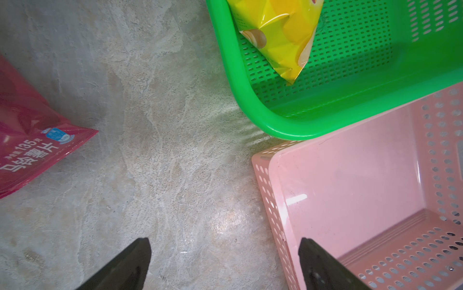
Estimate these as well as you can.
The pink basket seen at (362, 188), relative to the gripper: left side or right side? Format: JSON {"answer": "right"}
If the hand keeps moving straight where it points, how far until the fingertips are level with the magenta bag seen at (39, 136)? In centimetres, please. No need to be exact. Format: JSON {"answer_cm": 6}
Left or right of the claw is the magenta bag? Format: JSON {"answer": "left"}
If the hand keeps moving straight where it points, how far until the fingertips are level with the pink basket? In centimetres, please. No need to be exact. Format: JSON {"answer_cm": 15}
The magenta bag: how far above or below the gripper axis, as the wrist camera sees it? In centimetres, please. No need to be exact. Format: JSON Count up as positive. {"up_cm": 4}
